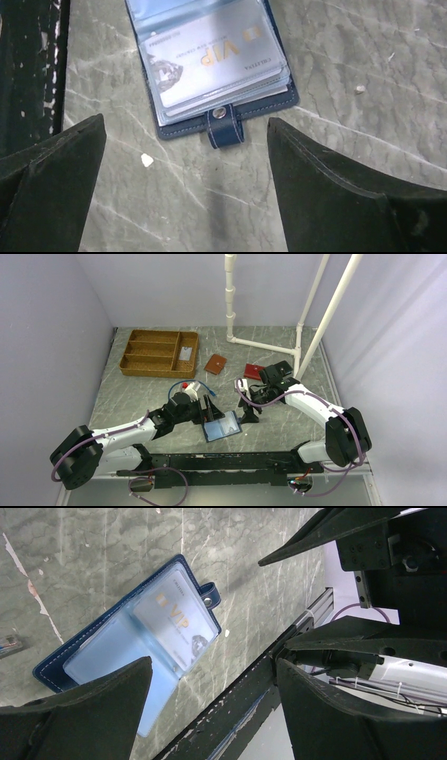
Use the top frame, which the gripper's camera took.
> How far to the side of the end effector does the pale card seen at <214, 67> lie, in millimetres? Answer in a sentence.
For the fingers to line up with the pale card seen at <214, 67>, the hand should shift 18 mm to the right.
